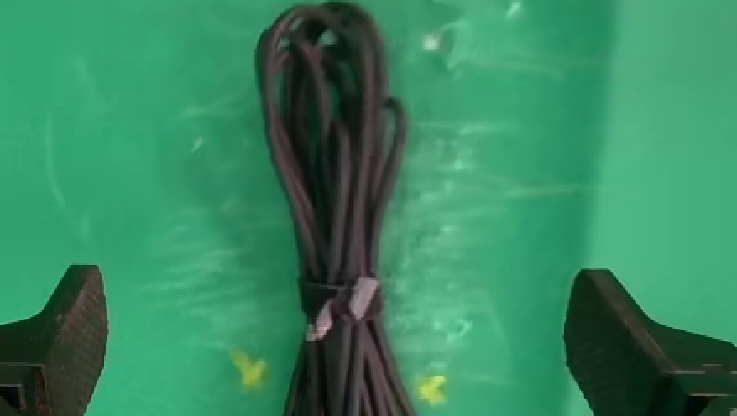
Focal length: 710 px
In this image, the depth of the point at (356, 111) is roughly 9 inches.
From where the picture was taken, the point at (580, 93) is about 9 inches away.
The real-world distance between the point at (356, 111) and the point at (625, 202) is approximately 4 inches.
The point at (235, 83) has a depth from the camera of 9 inches.
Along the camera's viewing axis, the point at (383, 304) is 9 inches out.
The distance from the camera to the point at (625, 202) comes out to 9 inches.
